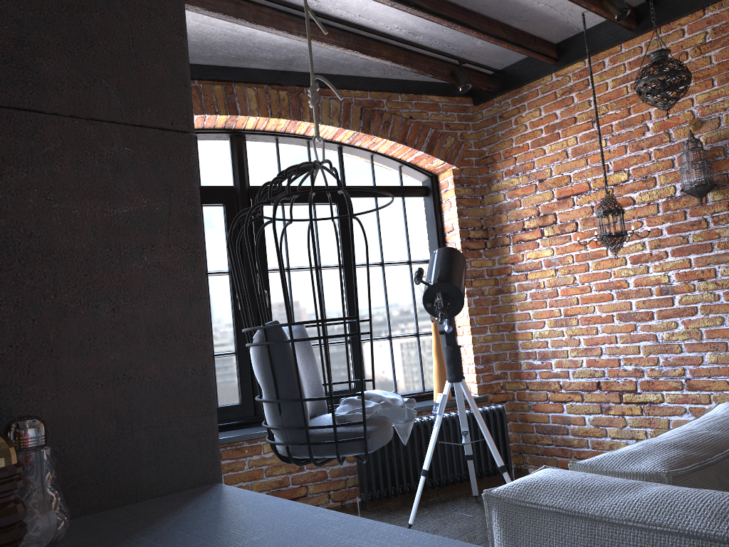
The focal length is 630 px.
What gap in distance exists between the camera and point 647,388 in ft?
12.0

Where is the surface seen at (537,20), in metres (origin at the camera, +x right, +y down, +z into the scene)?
(1.01, -1.50, 3.67)

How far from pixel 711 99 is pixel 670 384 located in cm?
157

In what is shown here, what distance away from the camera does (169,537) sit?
64 centimetres

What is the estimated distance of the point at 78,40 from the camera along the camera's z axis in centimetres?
83

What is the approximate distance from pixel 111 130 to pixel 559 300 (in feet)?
11.9

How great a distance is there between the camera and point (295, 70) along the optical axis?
403cm

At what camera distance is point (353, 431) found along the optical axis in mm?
2243

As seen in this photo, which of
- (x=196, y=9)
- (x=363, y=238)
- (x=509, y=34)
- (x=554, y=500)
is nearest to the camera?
(x=554, y=500)

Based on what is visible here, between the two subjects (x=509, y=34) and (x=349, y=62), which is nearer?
(x=509, y=34)

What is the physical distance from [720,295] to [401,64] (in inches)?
87.1

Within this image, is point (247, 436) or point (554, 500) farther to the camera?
point (247, 436)

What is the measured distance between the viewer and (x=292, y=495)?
3.74 metres

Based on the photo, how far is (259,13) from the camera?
317 centimetres

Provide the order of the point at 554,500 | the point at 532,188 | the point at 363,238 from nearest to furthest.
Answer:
the point at 554,500 < the point at 532,188 < the point at 363,238

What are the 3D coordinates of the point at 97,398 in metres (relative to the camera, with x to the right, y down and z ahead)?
(-0.33, 0.15, 0.79)

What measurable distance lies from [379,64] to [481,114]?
90 cm

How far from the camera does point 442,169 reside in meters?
4.53

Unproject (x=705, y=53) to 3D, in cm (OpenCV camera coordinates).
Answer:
(183, -120, 339)

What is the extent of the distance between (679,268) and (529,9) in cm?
167

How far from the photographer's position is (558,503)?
1300 millimetres

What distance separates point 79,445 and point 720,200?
3467 mm

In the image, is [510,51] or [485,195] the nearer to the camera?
[510,51]
